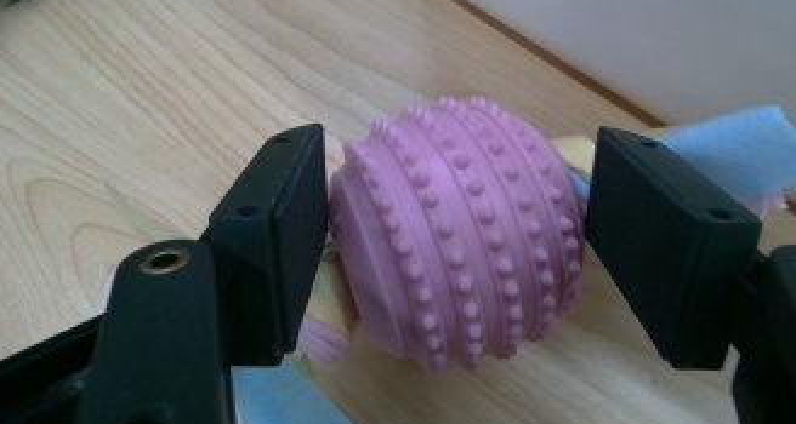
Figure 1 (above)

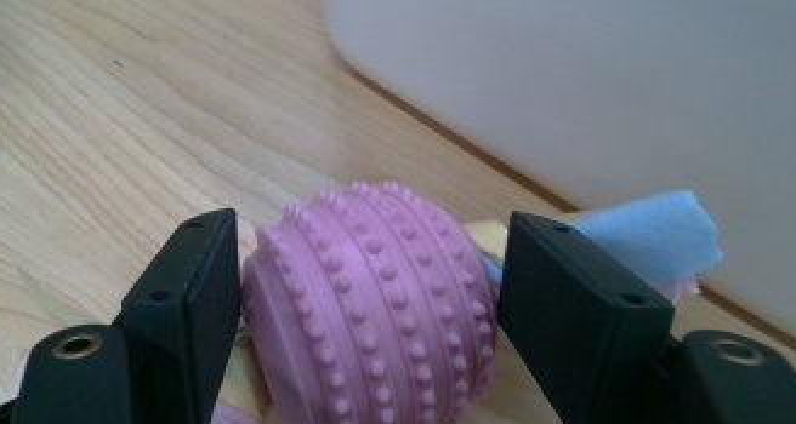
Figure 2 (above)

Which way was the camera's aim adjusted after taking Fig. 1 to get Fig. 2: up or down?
Up
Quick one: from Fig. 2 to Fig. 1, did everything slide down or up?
Up
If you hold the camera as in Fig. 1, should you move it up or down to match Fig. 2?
Up
